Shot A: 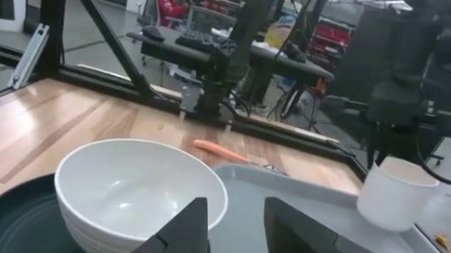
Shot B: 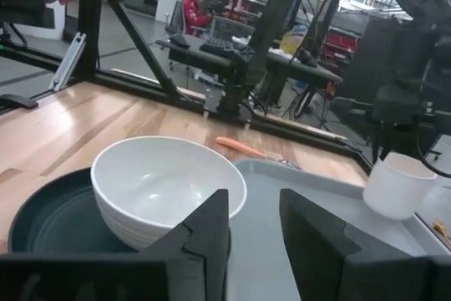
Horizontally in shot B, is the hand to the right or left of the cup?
left
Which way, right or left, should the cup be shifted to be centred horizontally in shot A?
left
